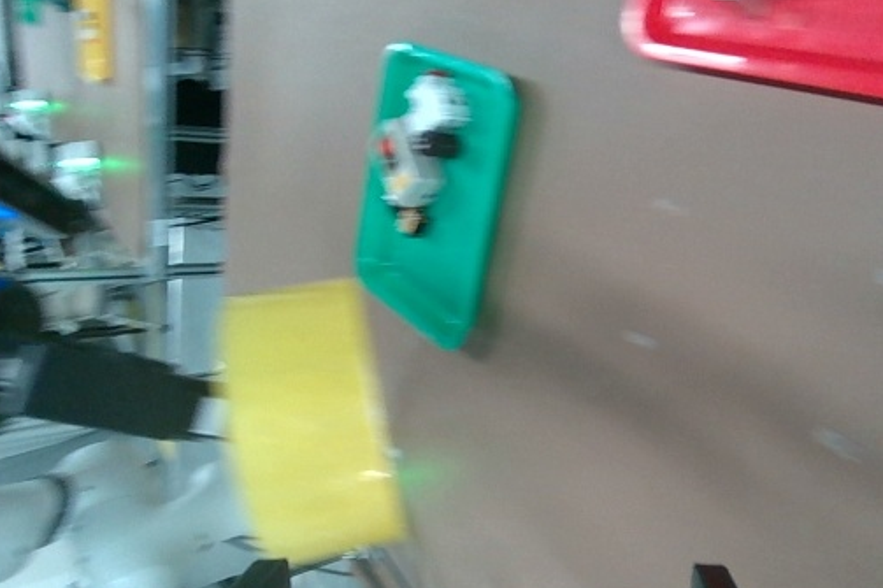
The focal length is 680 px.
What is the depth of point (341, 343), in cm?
26.7
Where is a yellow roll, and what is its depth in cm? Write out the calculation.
Location: (311, 418)
Edges: (280, 290), (331, 553)
Span in pixels = √((331 − 280)² + (553 − 290)²) = 268 px
Real span ≈ 10.8 cm
Distance = focal length × real span ÷ span in pixels = 680 × 10.8 ÷ 268 = 27.4 cm
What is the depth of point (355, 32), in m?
0.98
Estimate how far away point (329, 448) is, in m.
0.26
